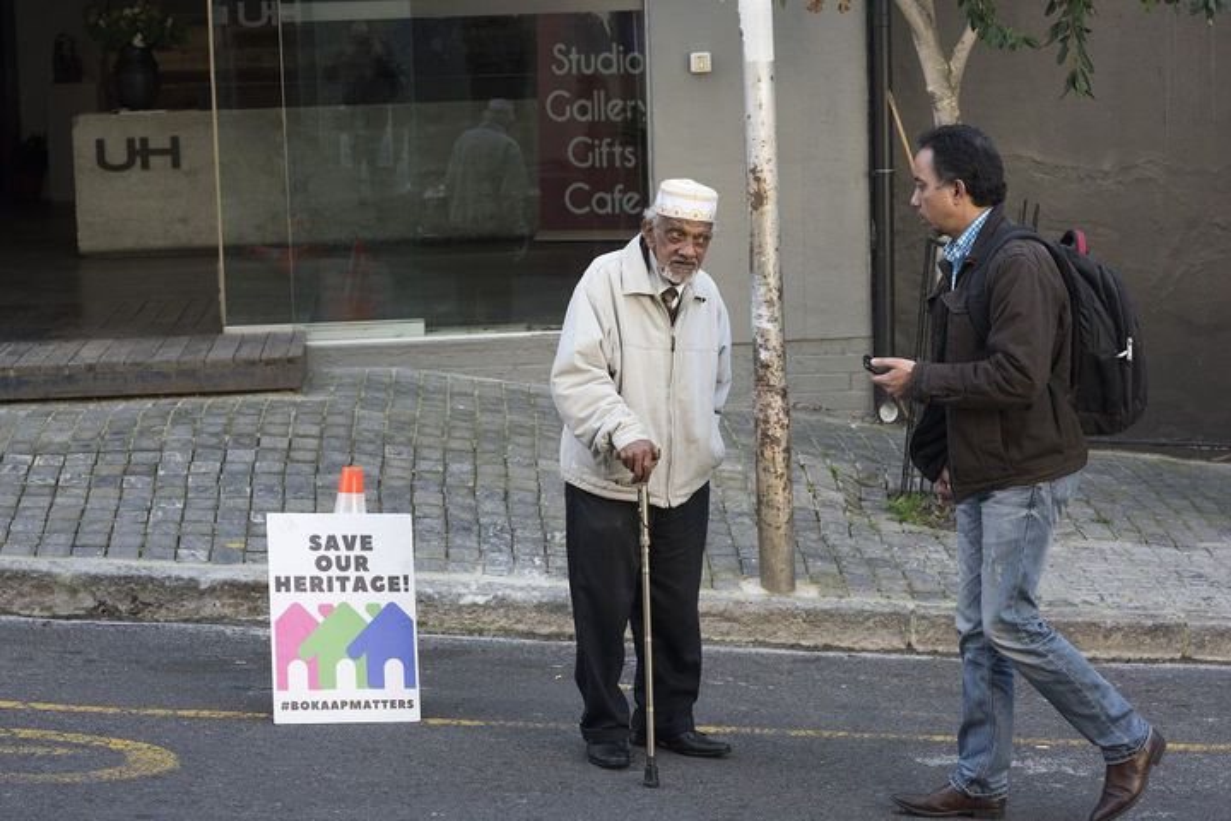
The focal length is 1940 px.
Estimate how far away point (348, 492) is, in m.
6.586
